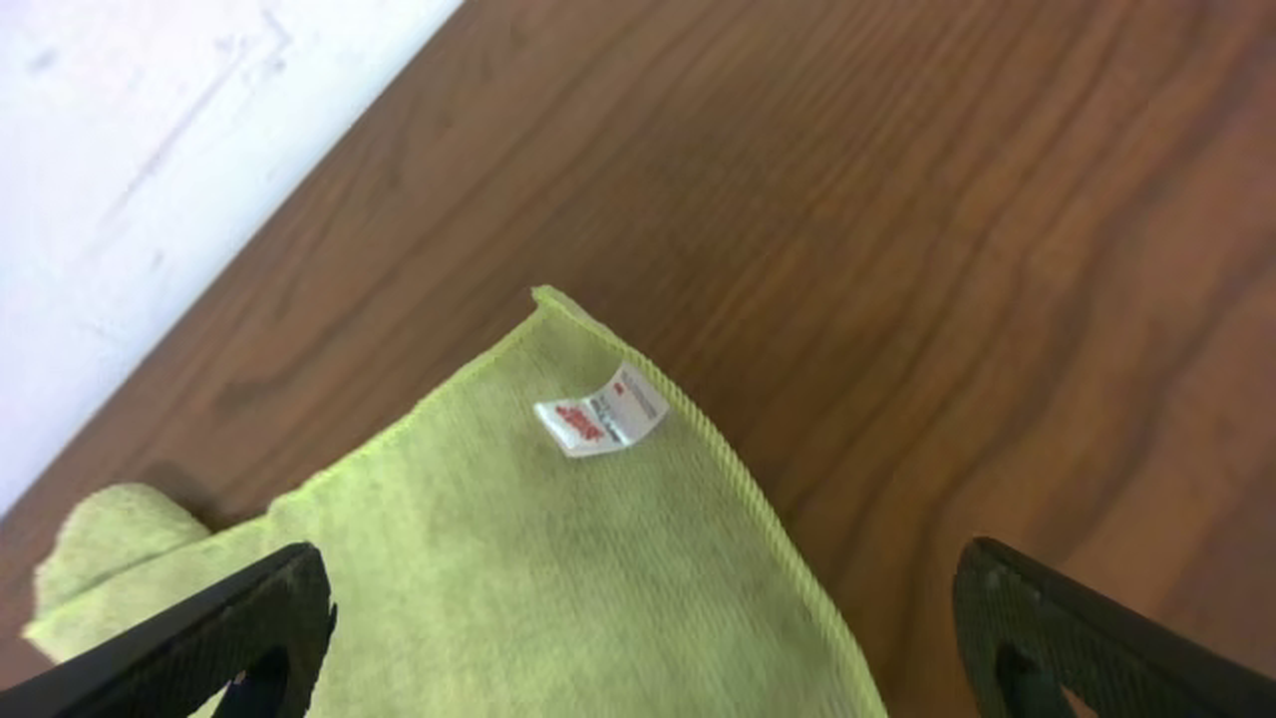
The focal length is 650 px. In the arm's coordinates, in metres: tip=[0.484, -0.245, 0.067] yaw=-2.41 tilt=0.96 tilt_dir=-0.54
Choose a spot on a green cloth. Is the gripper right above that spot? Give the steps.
Green cloth: at (565, 587)
Spot straight below the gripper: (753, 629)
Gap right in the image ≈ -0.052 m
Gap up in the image ≈ 0.011 m
Image right, in the arm's axes = (cos(yaw), sin(yaw)) = (cos(-2.41), sin(-2.41)) = (-0.744, -0.668)
Image up, in the arm's axes = (-sin(yaw), cos(yaw)) = (0.668, -0.744)
Move = gap right × image right + gap up × image up = -0.052 × (-0.744, -0.668) + 0.011 × (0.668, -0.744) = (0.046, 0.027) m
Goal = tip + move = (0.484, -0.245) + (0.046, 0.027) = (0.530, -0.218) m
Distance to move = √(0.046² + 0.027²) = 0.053 m
Lined up (within 0.02 m)? 0.053 ≥ 0.02, so no
